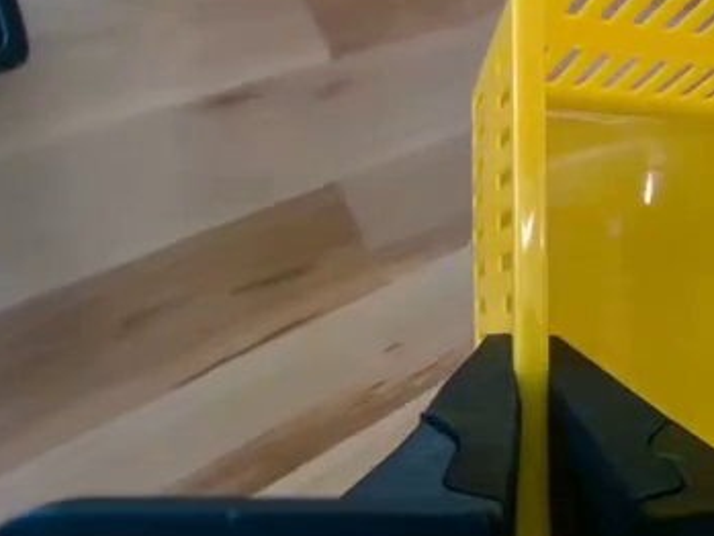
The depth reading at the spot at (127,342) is 228 millimetres.
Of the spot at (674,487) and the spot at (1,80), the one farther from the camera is the spot at (1,80).
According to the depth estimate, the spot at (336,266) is 251 millimetres from the camera.
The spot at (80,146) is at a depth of 229 millimetres.
